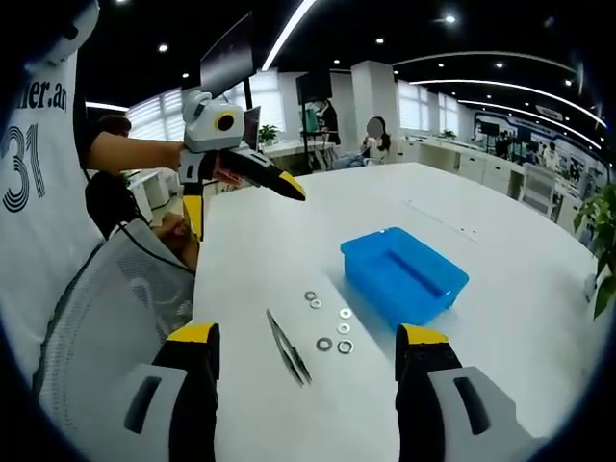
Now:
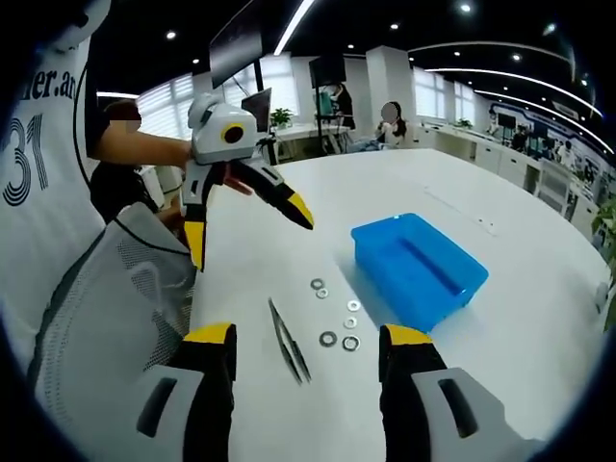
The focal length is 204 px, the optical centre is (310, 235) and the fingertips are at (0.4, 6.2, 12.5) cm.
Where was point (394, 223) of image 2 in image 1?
[380, 237]
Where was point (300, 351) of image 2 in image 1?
[299, 356]
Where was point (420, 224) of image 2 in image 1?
[404, 237]
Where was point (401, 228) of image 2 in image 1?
[387, 241]
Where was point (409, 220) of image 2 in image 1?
[394, 234]
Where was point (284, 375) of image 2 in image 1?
[285, 379]
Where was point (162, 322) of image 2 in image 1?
[162, 334]
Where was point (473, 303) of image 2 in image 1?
[456, 305]
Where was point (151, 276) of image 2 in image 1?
[148, 290]
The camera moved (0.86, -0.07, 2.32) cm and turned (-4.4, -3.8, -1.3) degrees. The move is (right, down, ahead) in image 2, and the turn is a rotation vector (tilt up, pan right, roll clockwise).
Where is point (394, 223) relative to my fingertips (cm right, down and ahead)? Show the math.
In image 1: (380, 237)
Lens distortion: small
Without the rotation = (380, 237) rotated by (4.4, 3.8, 1.3) degrees = (396, 223)
Disparity in x = 396 - 394 = 2 px, too small to triangulate
Estimated depth ≈ 29.7 cm
Right of the camera ≈ 13.0 cm
Down from the camera ≈ -1.8 cm
From the fingertips = (right, down, depth) - fingertips = (13.0, -1.8, 29.7) - (0.4, 6.2, 12.5) = (12.6, -8.0, 17.2) cm
Between the fingers? no
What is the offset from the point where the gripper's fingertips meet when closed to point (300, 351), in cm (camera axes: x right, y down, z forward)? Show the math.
In image 1: (299, 356)
Lens distortion: too large to triangulate
Estimated depth ≈ 19.1 cm
Right of the camera ≈ -1.0 cm
Down from the camera ≈ 12.3 cm
From the fingertips = (right, down, depth) - fingertips = (-1.0, 12.3, 19.1) - (0.4, 6.2, 12.5) = (-1.4, 6.1, 6.6) cm
Between the fingers? no
